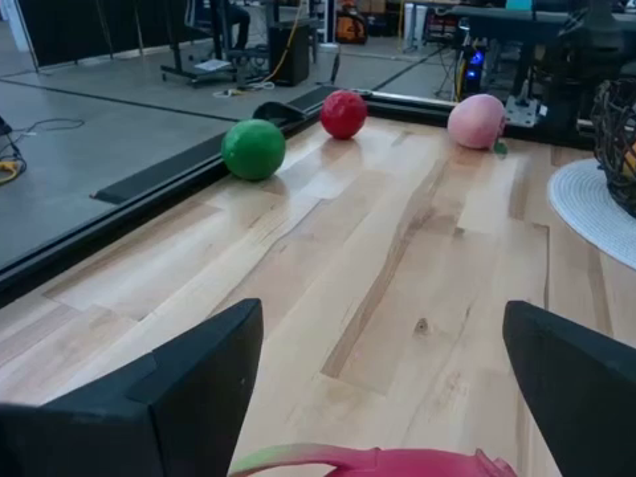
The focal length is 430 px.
Question: distance from the surface at (496, 294) to the surface at (151, 239) in centimetres? Digits only.
Answer: 30.7

Question: Could you check if the surface at (263, 418) is closer to the camera than 10 cm?
Answer: no

Question: I'm trying to tell which is farther from the camera, the surface at (23, 102) or the surface at (496, 294).
Answer: surface at (23, 102)

Question: Compute the depth of the surface at (151, 239) in camera coordinates. (Unit: centimetres) Digits only.
Answer: 40.5

Question: need distance the surface at (60, 104) to the surface at (493, 206)
(Unit: centimetres) Digits only.
Answer: 363.6

Question: What is the direct line distance between the surface at (290, 354) and the surface at (263, 418) in centimetres? Digits only.
Answer: 4.9

